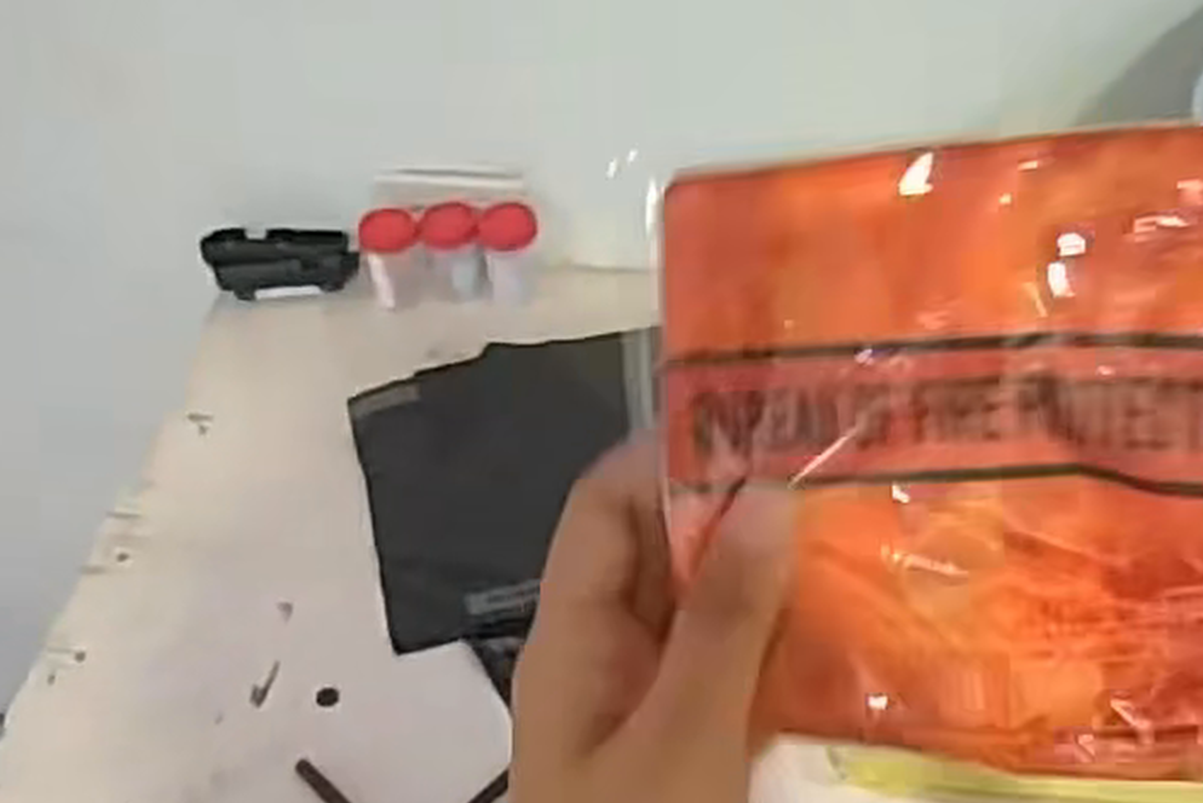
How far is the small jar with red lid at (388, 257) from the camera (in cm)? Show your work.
Edge pixels: (388, 206), (389, 308)
Physical size ≈ 7.7 cm
Size in pixels = √((389 − 388)² + (308 − 206)²) = 102 px
Focal length ≈ 1270 px
Depth = focal length × physical size ÷ size in pixels = 1270 × 7.7 ÷ 102 = 95.9 cm
